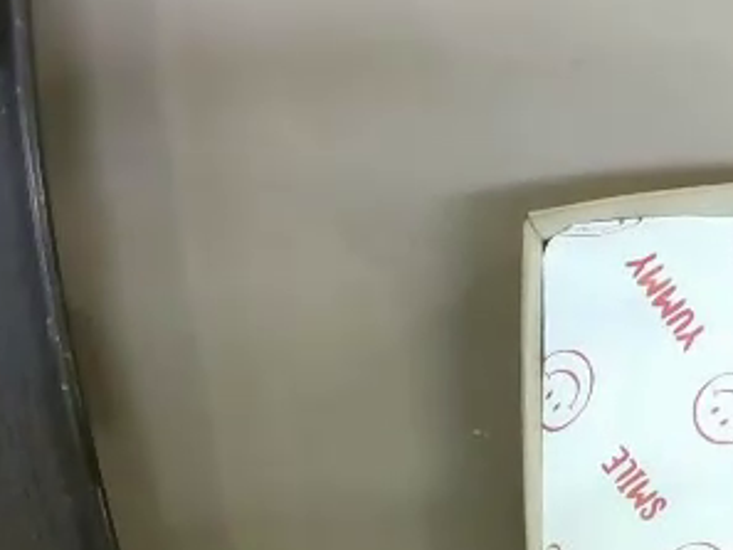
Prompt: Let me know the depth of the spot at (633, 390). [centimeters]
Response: 19.3 cm

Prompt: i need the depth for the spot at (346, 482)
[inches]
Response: 7.7 in

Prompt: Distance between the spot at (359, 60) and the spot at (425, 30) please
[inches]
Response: 0.6 in

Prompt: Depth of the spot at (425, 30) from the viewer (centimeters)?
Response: 18.0 cm

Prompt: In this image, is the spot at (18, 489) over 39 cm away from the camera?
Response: No

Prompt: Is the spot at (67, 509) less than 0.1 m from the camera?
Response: No

